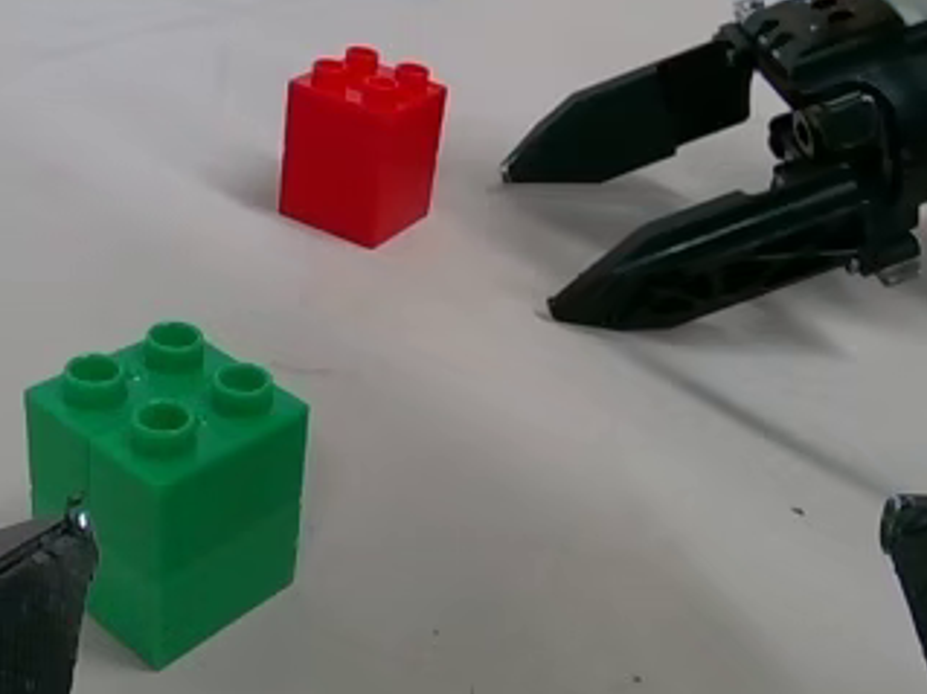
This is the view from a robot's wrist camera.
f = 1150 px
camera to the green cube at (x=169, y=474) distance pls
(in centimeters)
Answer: Around 16 cm.
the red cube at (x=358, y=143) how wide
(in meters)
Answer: Around 0.04 m.
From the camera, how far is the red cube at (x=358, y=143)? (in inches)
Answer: Around 11 in.
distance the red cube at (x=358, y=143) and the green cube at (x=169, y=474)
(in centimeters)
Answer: Around 15 cm.
